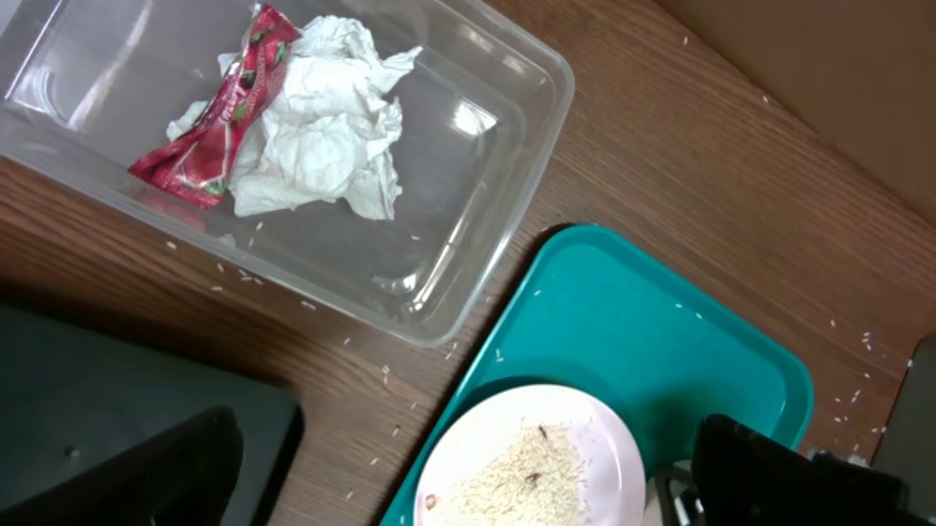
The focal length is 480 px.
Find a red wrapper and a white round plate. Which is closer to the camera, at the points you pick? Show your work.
Red wrapper: at (186, 168), depth ≈ 29.2 cm
White round plate: at (476, 440), depth ≈ 36.6 cm
Comparison: 29.2 < 36.6
Closer: red wrapper
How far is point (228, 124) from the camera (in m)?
0.274
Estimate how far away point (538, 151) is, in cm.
27.2
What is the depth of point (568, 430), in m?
0.382
